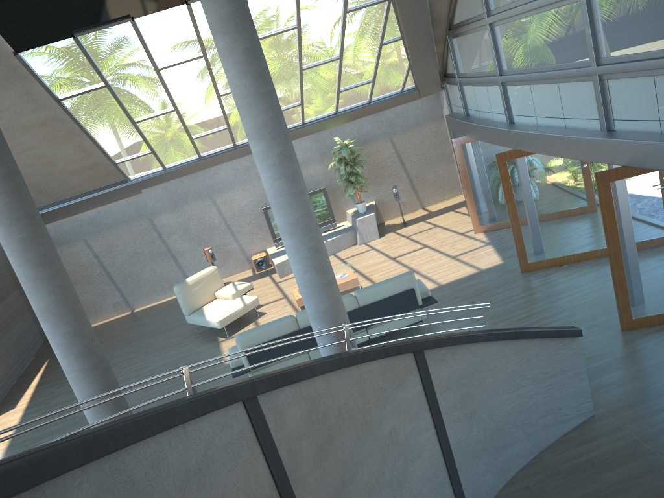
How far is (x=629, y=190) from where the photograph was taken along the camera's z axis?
247 inches

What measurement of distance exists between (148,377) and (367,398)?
6957 millimetres

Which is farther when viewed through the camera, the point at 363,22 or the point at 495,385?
the point at 363,22

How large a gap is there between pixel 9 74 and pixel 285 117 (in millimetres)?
5279

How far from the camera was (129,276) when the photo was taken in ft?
44.5

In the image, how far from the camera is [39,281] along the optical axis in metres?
5.00

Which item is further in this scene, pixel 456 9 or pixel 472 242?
pixel 472 242

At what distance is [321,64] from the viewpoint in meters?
10.3

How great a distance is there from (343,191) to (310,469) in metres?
11.3

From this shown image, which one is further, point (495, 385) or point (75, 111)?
point (75, 111)

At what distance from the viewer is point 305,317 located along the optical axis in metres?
7.86

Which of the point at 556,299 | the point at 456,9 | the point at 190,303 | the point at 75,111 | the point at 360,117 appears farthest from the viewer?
the point at 360,117

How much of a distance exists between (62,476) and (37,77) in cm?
781

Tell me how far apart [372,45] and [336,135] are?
11.8 ft

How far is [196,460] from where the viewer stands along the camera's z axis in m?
2.20

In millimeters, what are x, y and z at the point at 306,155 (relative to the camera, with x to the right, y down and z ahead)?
(-611, -2219, 13714)

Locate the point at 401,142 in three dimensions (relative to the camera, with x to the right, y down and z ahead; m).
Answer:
(1.69, -2.61, 14.08)

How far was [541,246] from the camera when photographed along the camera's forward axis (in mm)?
9016

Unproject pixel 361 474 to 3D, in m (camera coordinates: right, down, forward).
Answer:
(0.19, 1.42, 3.61)

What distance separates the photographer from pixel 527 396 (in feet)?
17.0

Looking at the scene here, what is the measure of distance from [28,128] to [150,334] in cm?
467

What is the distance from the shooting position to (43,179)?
35.2 ft

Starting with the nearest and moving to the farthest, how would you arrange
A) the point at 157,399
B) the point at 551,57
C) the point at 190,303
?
1. the point at 157,399
2. the point at 551,57
3. the point at 190,303
